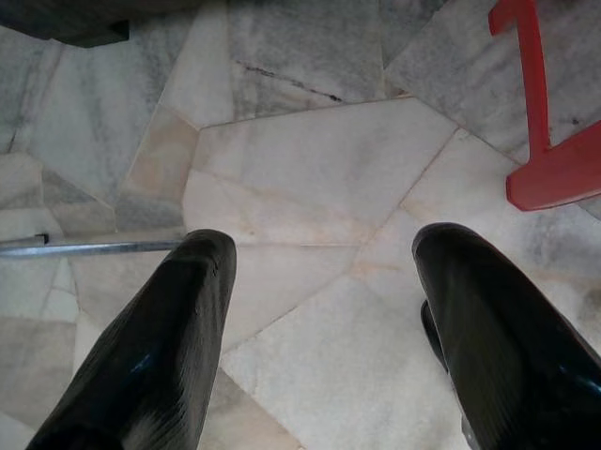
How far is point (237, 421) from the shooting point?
2.513ft

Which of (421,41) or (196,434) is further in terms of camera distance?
(421,41)

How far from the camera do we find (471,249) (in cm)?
8.3

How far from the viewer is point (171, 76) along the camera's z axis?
0.788 metres

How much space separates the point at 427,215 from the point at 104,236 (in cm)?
68.2

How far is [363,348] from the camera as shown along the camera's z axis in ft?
2.269

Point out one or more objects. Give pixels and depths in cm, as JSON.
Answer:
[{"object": "marble floor", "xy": [310, 169], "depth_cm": 71.0}]

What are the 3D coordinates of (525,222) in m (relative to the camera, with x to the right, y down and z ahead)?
(0.356, -0.005, 0.622)

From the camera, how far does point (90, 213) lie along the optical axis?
0.854 m

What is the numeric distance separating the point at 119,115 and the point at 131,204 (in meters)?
0.196

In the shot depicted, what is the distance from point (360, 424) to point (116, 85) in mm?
849

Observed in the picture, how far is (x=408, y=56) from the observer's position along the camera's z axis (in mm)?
659

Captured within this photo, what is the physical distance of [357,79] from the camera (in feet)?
2.240

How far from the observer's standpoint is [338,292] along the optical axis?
2.303 ft

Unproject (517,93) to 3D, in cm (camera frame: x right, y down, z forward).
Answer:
(34.2, -21.4, 61.7)

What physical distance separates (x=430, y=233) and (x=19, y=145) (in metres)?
1.091

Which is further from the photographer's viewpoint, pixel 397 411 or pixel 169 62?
pixel 169 62

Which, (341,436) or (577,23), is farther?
(341,436)
